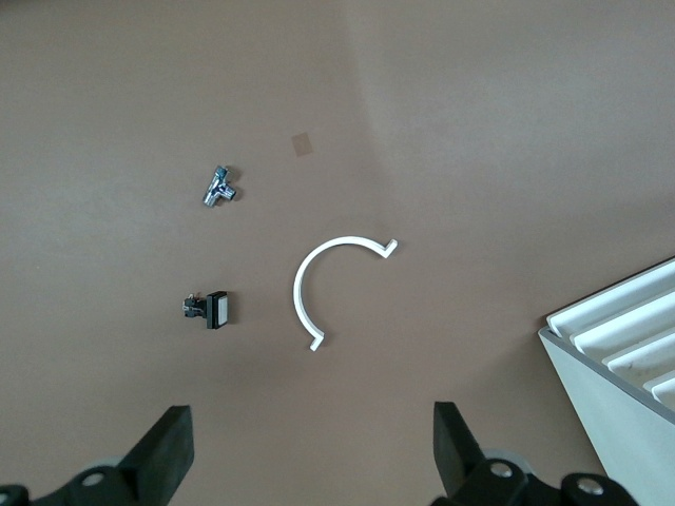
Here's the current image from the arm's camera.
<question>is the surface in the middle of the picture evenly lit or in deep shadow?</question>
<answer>fairly evenly lit, with soft shadows</answer>
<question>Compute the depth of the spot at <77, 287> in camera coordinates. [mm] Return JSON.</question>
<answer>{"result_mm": 615}</answer>
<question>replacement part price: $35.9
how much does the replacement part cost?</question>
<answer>the replacement part costs $35.9.</answer>
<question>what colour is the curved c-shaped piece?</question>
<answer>white</answer>
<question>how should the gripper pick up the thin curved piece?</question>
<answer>pinch it gently across its thin band so it doesn't bend or slip.</answer>
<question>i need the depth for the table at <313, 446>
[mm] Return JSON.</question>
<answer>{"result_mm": 630}</answer>
